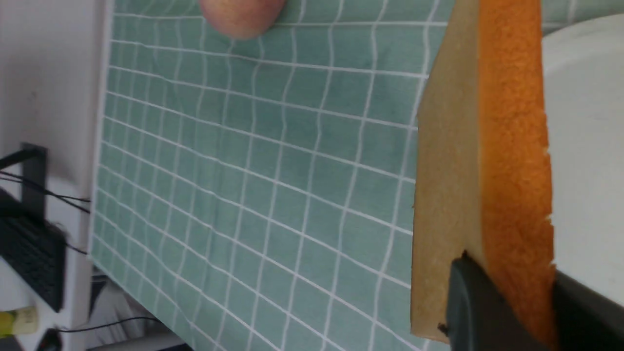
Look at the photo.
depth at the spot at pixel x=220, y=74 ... 0.518 meters.
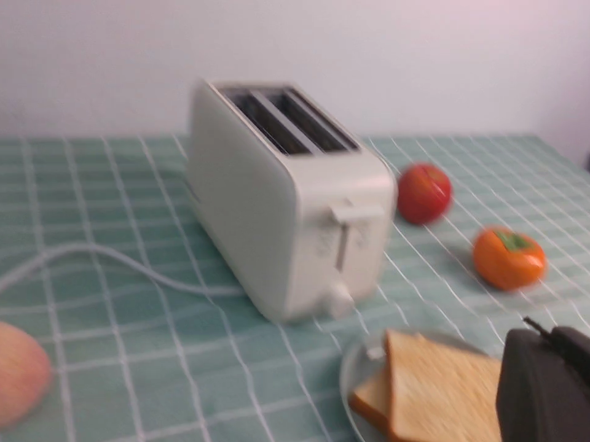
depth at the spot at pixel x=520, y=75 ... 1.070 meters.
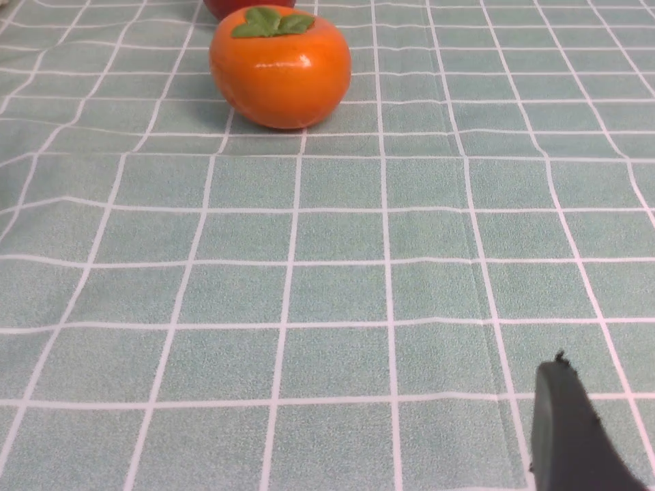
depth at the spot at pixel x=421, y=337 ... 0.269 meters.
